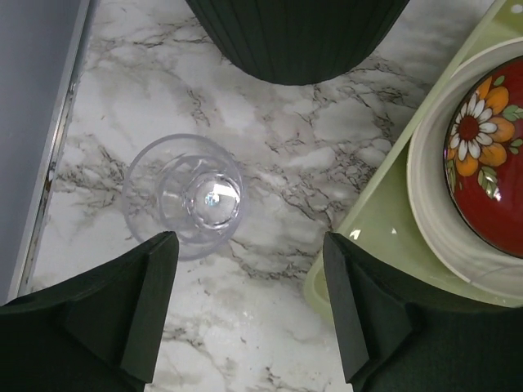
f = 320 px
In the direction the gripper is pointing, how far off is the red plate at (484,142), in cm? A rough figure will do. 12cm.
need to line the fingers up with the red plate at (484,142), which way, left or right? Right.
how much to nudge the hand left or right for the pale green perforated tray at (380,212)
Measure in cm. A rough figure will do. Right by 11cm.
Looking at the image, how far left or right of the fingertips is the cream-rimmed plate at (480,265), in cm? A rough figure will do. Right by 18cm.
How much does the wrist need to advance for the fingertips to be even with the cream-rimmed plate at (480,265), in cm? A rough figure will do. 4cm.
